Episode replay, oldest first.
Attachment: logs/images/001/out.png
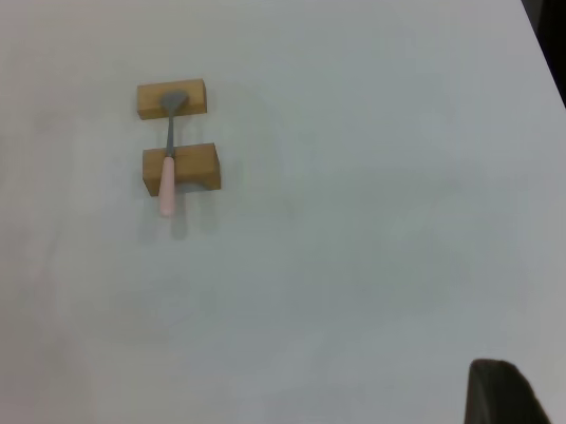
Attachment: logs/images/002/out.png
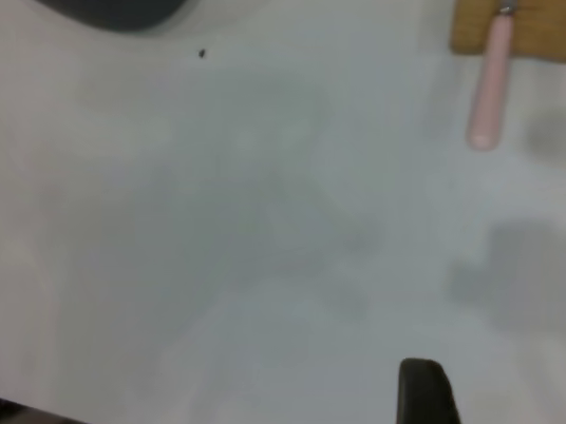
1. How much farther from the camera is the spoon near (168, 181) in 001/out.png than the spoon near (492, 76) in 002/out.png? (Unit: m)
0.218 metres
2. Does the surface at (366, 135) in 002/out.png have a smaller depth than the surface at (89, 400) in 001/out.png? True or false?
true
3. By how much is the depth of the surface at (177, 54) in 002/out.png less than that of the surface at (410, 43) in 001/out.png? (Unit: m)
0.237 metres
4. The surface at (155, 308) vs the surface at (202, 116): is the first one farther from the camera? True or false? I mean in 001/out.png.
false
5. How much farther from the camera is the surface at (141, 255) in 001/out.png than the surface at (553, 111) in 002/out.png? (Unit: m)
0.201 metres
